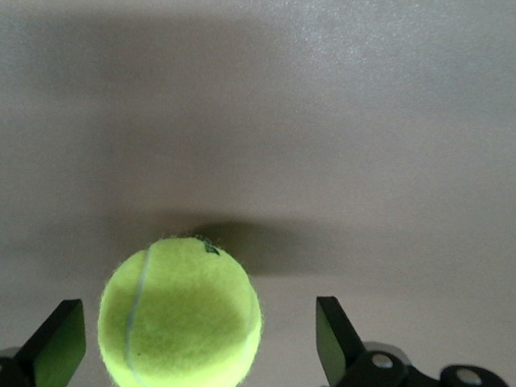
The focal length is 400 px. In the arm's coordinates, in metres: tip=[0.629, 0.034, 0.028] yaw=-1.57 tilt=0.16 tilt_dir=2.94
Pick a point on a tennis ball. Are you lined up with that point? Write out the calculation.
Tennis ball: at (179, 323)
Spot straight below the gripper: (200, 304)
Offset right in the picture ≈ -0.005 m
Offset up in the picture ≈ 0.010 m, ignoring height (the point only appears below the landing spot because of the viewpoint)
Picture right, in the arm's axes = (cos(yaw), sin(yaw)) = (cos(-1.57), sin(-1.57)) = (0.001, -1.000)
Picture up, in the arm's axes = (-sin(yaw), cos(yaw)) = (1.000, 0.001)
Move = offset right * picture right + offset up * picture up = -0.005 * (0.001, -1.000) + 0.010 * (1.000, 0.001) = (0.010, 0.005) m
Goal = tip + move = (0.629, 0.034) + (0.010, 0.005) = (0.639, 0.039) m
Distance to move = sqrt(0.010^2 + 0.005^2) = 0.011 m
Lined up (within 0.02 m)? 0.011 < 0.02, so yes
